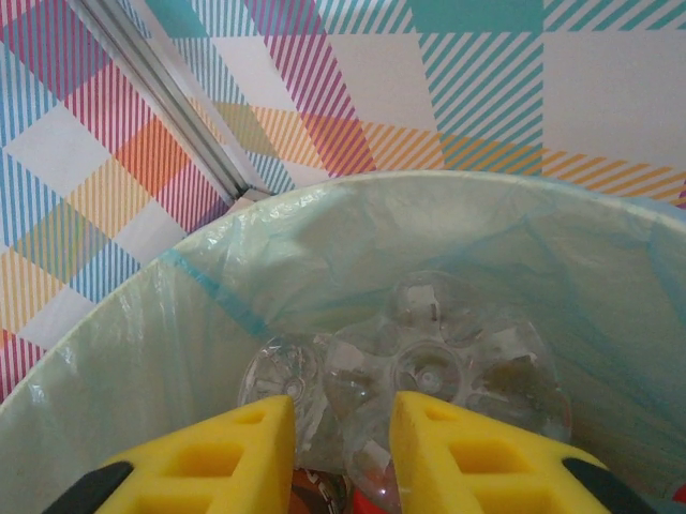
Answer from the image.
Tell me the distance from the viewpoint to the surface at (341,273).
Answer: Looks like 17.4 centimetres.
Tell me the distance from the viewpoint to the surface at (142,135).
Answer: Looks like 61.0 centimetres.
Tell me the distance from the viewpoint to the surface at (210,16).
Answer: Looks like 42.4 centimetres.
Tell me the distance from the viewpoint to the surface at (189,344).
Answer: Looks like 18.1 centimetres.
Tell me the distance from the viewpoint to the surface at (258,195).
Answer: Looks like 70.6 centimetres.
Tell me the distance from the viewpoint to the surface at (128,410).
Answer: Looks like 17.5 centimetres.
